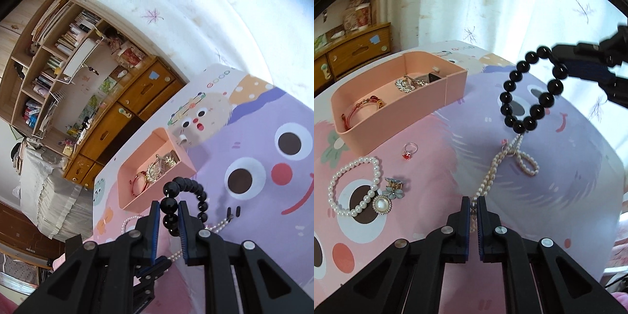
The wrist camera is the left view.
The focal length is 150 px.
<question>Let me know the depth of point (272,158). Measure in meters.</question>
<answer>Depth: 0.166 m.</answer>
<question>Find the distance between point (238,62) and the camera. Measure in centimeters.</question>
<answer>Approximately 26.4 cm.</answer>
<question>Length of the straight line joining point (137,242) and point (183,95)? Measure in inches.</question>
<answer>My estimate is 16.5 in.</answer>
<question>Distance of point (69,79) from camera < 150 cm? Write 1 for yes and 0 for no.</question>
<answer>1</answer>
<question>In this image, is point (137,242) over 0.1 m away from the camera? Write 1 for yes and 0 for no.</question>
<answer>0</answer>
